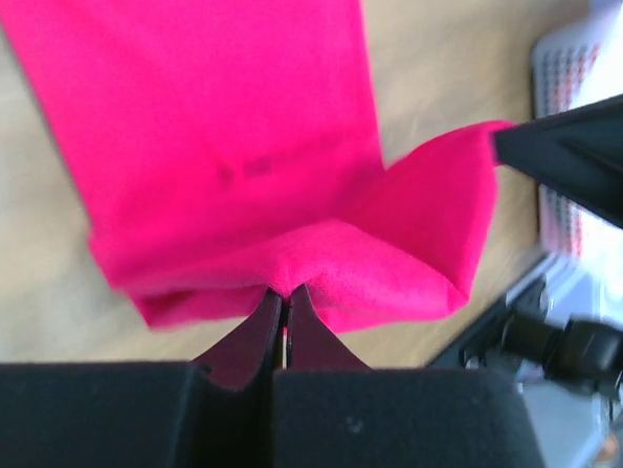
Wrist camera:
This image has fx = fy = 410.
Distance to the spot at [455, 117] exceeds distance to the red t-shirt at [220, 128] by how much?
about 14.6 cm
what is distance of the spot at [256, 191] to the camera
about 30.2 cm
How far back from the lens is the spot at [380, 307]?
about 15.9 cm
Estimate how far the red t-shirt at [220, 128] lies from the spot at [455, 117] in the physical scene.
about 26.1 cm
